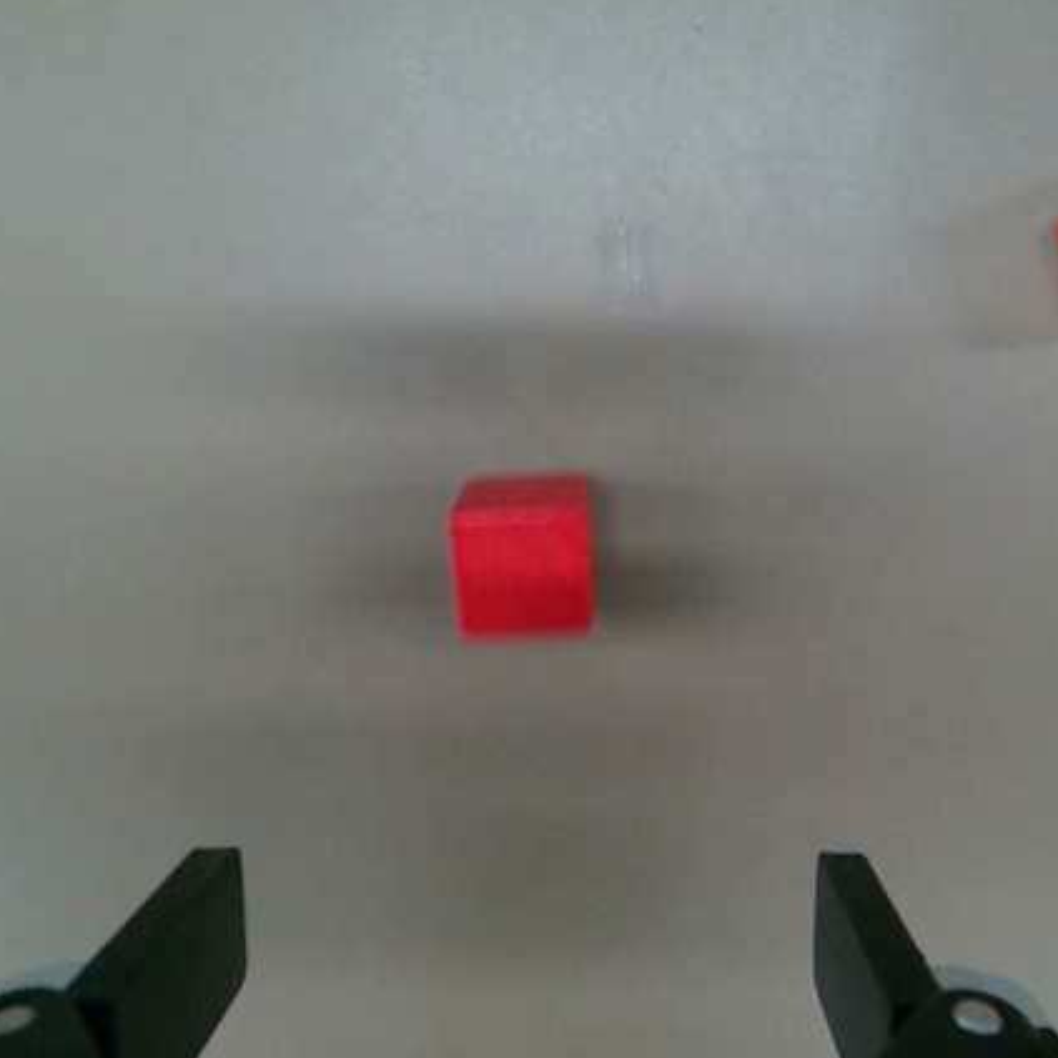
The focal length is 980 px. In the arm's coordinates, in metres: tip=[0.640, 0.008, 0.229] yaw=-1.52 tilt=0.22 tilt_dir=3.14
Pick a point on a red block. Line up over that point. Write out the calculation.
Red block: at (517, 527)
Going straight down, the gripper lands at: (569, 523)
Error right in the picture: about -0.018 m
Error up in the picture: about -0.001 m
Picture right, in the arm's axes = (cos(yaw), sin(yaw)) = (cos(-1.52), sin(-1.52)) = (0.051, -0.999)
Picture up, in the arm's axes = (-sin(yaw), cos(yaw)) = (0.999, 0.051)
Move = error right * picture right + error up * picture up = -0.018 * (0.051, -0.999) + (-0.001) * (0.999, 0.051) = (-0.002, 0.018) m
New position = tip + move = (0.640, 0.008) + (-0.002, 0.018) = (0.638, 0.026) m
Length of the move = sqrt((-0.002)^2 + 0.018^2) = 0.018 m
Lined up to begin with (within 0.02 m)? 0.018 < 0.02, so yes
